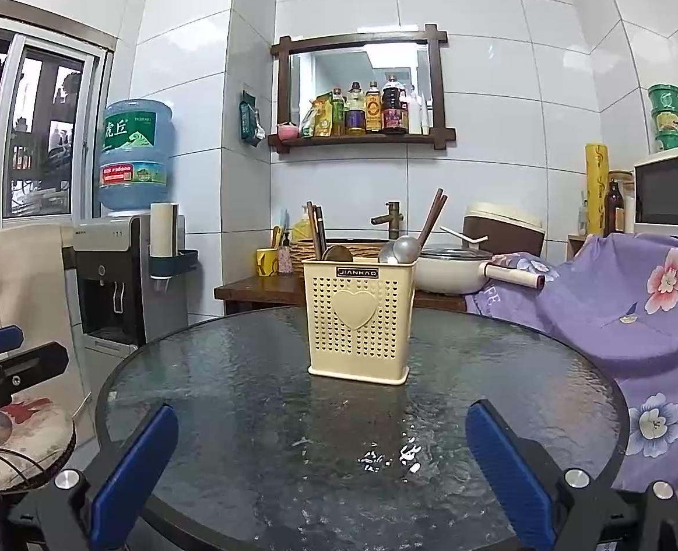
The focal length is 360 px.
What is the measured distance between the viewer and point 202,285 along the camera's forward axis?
1237 mm

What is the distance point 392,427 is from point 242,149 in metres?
1.223

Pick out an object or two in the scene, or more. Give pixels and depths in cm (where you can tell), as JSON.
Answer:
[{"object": "purple floral cloth", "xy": [671, 319]}, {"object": "white pot", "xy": [455, 266], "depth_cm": 97.8}, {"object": "cream perforated utensil holder", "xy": [359, 320], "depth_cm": 45.0}, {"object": "round glass table", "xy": [263, 418]}, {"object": "water dispenser", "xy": [117, 278]}]

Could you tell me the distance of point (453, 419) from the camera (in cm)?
36.1

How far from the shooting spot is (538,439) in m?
0.302

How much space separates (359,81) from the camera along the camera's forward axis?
140.3cm

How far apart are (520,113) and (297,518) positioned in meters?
1.571

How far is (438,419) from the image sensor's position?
1.191 ft

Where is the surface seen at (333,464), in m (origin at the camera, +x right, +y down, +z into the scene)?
(-0.004, 0.167, 0.288)

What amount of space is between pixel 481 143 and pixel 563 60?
63.0cm

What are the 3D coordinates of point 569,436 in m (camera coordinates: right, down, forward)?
(0.250, 0.166, 0.297)

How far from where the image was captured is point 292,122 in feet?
4.928

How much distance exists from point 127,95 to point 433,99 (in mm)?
1297

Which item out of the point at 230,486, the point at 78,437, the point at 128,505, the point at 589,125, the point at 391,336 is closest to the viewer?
the point at 128,505

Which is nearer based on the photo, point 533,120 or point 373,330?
point 373,330

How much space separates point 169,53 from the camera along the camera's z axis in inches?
45.17

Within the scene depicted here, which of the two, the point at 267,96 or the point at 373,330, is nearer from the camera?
the point at 373,330

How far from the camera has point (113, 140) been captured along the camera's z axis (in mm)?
964
